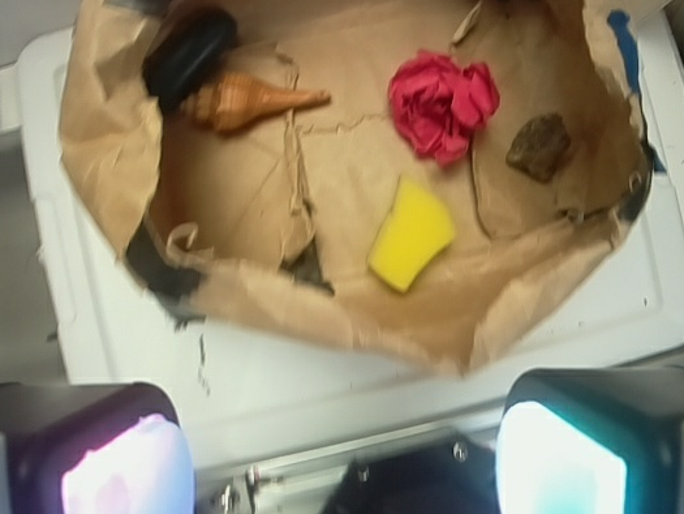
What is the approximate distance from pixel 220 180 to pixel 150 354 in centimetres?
11.7

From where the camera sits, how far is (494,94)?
0.745 feet

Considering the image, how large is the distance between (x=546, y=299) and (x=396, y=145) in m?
0.148

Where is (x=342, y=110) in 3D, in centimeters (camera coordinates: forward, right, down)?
(27.0, 0.0, -9.2)

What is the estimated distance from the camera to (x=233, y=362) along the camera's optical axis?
10.46 inches

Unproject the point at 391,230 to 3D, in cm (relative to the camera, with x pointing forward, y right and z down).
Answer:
(24.1, 2.8, -1.5)

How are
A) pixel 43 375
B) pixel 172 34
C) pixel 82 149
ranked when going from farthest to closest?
pixel 43 375 → pixel 172 34 → pixel 82 149

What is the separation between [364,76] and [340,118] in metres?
0.032

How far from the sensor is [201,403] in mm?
264

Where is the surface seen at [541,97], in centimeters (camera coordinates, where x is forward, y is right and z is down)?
(27.4, 12.8, -10.3)

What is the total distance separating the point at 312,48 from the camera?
0.892 feet

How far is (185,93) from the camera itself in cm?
25.1

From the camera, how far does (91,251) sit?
0.262m

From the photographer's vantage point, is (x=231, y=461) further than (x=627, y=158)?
Yes

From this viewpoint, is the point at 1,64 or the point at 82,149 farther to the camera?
the point at 1,64

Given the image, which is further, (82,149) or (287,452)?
(287,452)

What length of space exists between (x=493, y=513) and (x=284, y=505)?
128 mm

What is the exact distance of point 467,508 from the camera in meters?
0.234

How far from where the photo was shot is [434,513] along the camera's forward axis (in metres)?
0.231

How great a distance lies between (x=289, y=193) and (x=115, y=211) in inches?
4.92

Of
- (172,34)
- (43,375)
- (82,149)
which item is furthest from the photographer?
(43,375)

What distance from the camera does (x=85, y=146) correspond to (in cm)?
17.3

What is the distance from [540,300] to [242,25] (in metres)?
0.237
